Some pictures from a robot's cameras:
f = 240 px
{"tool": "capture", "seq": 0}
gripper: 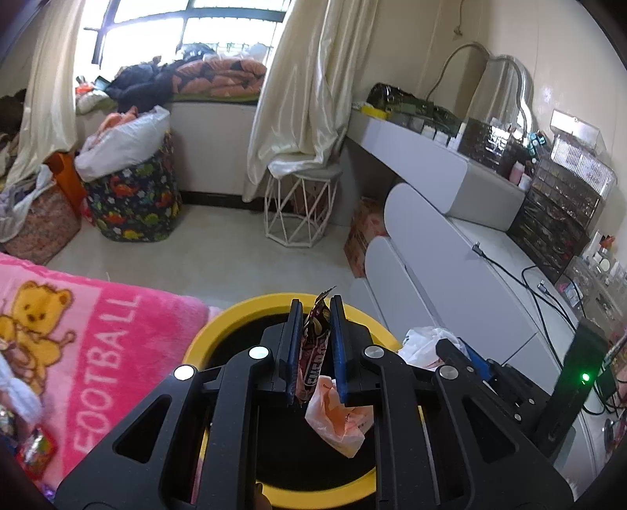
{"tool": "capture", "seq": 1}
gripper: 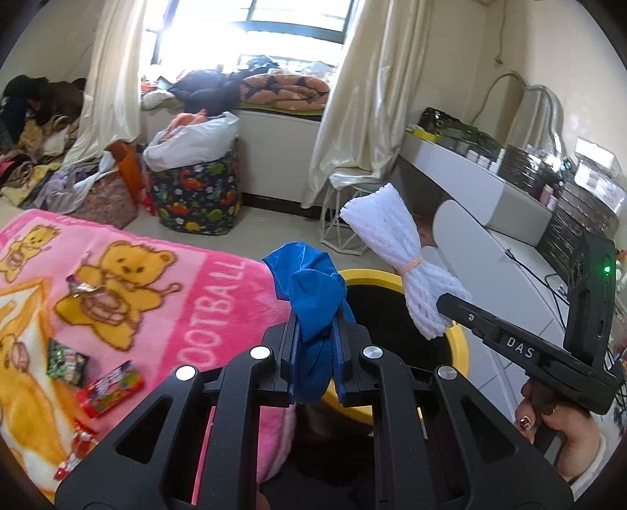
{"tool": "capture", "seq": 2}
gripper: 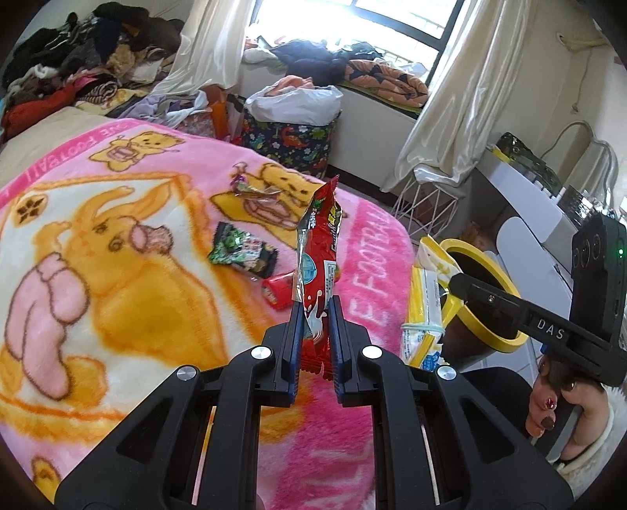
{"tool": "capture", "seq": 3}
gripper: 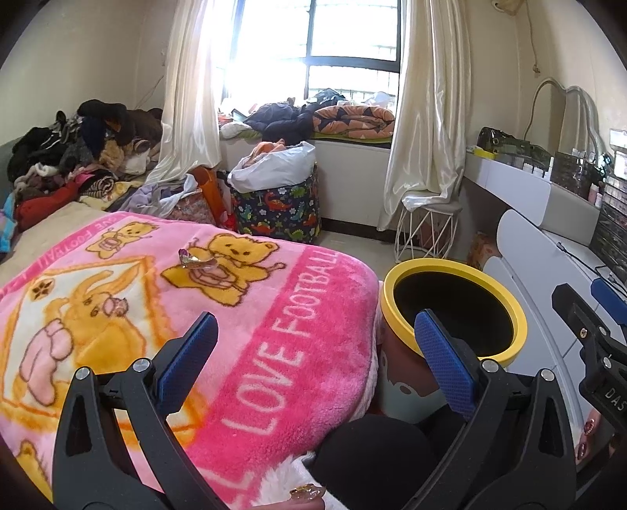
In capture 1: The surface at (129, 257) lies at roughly 13 inches from the camera.
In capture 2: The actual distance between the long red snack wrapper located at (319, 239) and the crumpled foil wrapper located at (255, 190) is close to 10 inches.
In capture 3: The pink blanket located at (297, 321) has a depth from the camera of 13 inches.
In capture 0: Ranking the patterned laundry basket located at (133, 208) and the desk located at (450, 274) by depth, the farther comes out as the patterned laundry basket.
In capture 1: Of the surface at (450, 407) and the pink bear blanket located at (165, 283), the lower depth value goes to the surface at (450, 407).
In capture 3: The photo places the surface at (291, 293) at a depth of 15 inches.
